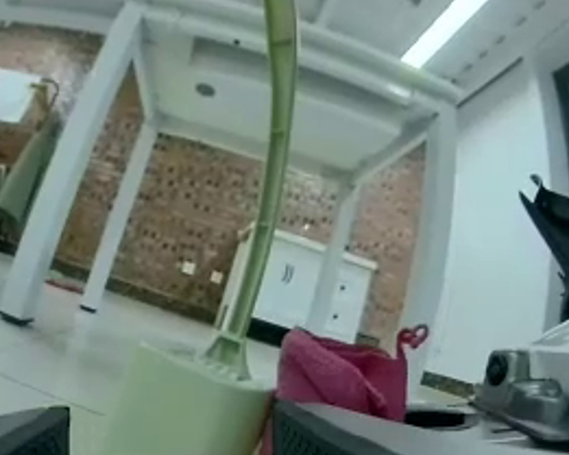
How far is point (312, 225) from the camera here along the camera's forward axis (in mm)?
3091

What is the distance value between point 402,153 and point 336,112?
0.284 metres

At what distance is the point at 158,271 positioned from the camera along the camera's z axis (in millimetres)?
2547

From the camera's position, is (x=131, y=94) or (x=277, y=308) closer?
(x=277, y=308)

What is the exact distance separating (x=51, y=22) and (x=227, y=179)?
266.0cm

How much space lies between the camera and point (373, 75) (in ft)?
2.429

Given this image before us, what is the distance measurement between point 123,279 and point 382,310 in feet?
7.729

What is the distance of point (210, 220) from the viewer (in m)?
2.787

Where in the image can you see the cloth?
(330, 371)

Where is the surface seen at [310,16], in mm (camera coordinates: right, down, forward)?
(345, -1995, 2981)

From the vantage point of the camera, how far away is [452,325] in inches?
109.08

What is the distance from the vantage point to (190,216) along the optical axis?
8.984ft

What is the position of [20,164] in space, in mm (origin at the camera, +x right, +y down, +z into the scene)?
(-1869, -506, 1871)

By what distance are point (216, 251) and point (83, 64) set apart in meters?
2.328

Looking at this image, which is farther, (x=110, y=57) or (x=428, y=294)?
(x=428, y=294)

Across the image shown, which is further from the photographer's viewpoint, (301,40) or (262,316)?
(262,316)

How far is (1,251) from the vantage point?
2.079 meters

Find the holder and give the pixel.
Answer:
(171, 451)

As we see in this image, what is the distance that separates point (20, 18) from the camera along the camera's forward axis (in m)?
2.561
